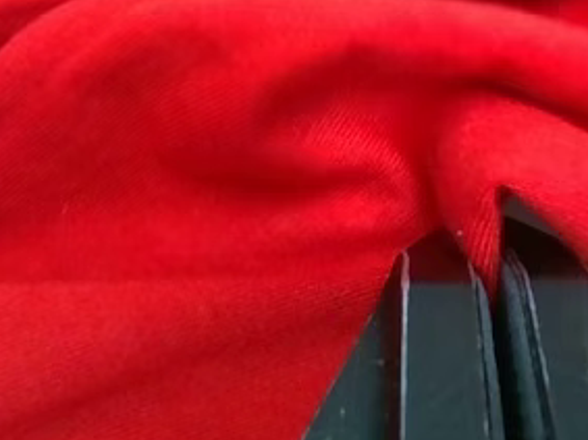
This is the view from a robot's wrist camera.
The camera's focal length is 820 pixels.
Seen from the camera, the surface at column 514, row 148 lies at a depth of 81 mm.
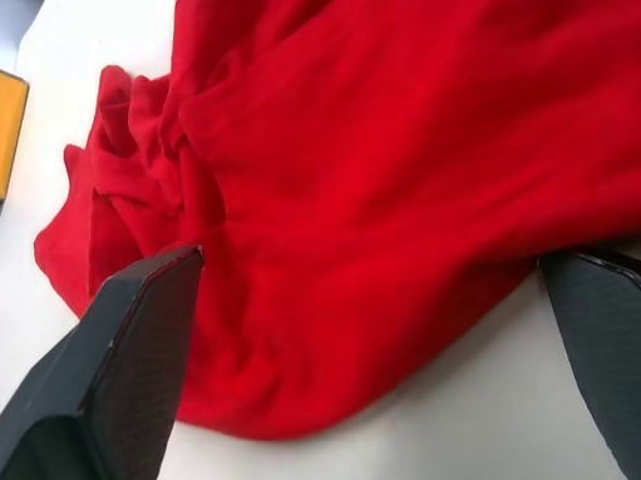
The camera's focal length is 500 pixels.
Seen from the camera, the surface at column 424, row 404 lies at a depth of 115 mm.
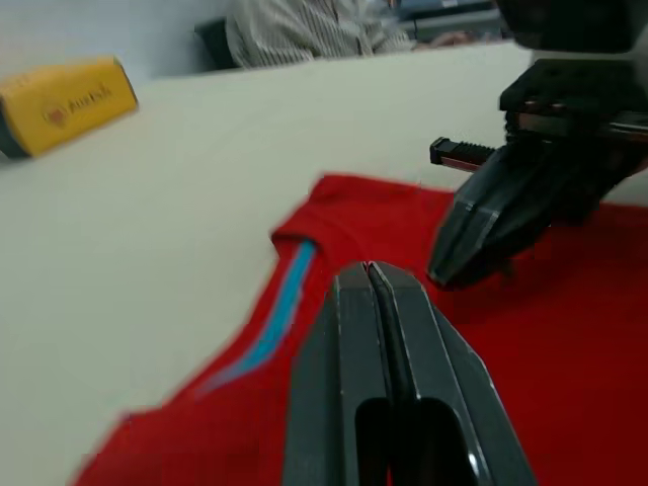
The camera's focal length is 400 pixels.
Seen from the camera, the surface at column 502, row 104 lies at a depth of 166 mm.
